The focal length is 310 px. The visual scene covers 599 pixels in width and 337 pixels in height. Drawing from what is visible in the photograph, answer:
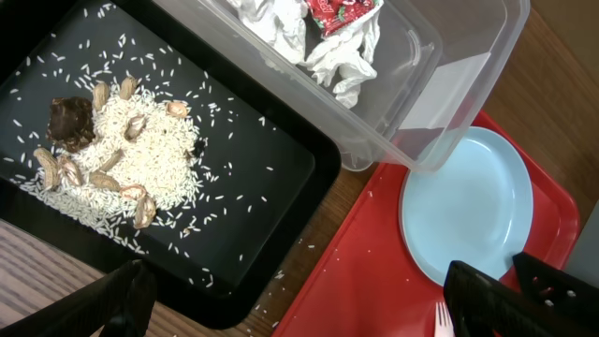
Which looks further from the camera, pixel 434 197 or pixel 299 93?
pixel 434 197

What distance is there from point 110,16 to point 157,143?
4.49 inches

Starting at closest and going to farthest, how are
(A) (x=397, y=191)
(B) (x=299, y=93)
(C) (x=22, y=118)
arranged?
(B) (x=299, y=93)
(C) (x=22, y=118)
(A) (x=397, y=191)

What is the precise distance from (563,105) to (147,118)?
1.694ft

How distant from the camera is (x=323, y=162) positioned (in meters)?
0.29

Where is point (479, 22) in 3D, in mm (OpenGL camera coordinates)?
(165, 135, -276)

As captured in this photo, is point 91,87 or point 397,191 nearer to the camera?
point 91,87

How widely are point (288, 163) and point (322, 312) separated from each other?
157 millimetres

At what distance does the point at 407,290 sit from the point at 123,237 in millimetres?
294

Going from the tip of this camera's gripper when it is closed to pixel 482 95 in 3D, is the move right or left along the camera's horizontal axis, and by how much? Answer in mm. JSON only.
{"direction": "right", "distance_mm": 142}

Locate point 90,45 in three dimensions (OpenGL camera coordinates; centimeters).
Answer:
(-17.5, 10.3, -25.1)

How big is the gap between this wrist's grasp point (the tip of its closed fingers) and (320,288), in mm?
233

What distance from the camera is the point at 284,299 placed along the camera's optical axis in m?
0.30

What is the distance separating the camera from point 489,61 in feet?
0.80

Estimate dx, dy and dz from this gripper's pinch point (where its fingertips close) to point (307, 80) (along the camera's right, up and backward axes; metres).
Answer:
(0.006, 0.091, -0.102)

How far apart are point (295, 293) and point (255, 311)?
42 mm

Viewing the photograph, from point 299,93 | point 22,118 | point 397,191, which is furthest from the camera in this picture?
point 397,191

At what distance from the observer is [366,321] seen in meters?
0.33

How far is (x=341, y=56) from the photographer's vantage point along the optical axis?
272 mm

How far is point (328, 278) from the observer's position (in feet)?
1.02

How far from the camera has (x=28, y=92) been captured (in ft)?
0.79

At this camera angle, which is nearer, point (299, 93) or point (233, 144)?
point (299, 93)

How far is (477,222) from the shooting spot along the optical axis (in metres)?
0.36

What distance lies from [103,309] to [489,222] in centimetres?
40.3

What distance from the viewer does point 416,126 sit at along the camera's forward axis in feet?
0.91

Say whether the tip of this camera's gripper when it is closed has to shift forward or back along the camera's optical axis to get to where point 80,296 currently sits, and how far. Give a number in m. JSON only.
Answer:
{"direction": "back", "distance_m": 0.027}

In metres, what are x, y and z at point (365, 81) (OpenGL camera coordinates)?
(0.069, 0.092, -0.321)
